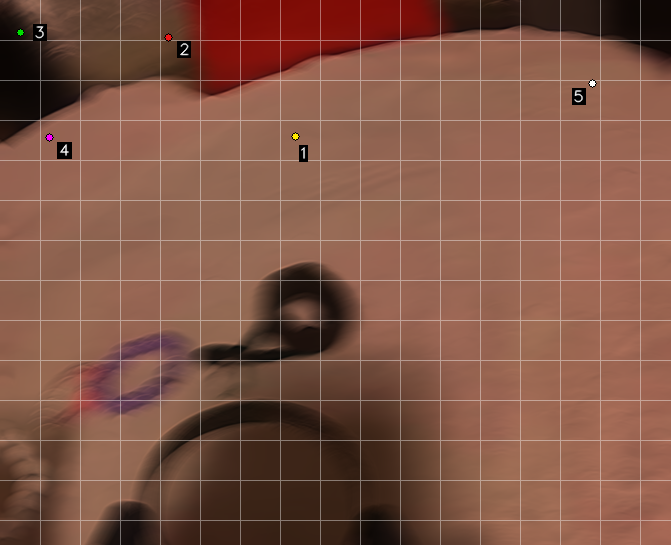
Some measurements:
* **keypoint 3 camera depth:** 79.8 centimetres
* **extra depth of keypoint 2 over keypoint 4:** 29.7 centimetres
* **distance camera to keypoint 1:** 40.3 centimetres
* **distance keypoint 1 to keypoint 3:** 89.4 centimetres
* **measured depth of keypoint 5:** 36.6 centimetres
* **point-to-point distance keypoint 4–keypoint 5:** 68.9 centimetres
